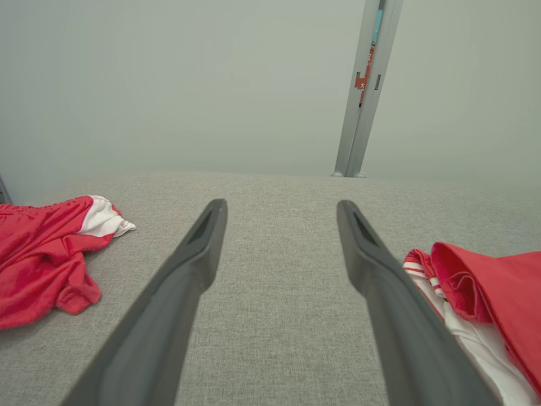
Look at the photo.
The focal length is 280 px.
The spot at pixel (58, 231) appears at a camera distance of 24.5 centimeters.
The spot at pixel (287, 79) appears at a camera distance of 63.5 centimeters.
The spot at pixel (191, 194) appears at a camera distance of 37.2 centimeters.
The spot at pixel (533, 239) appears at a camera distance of 32.3 centimeters.
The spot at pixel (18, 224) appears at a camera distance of 24.0 centimeters.
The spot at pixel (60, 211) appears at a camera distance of 25.7 centimeters.
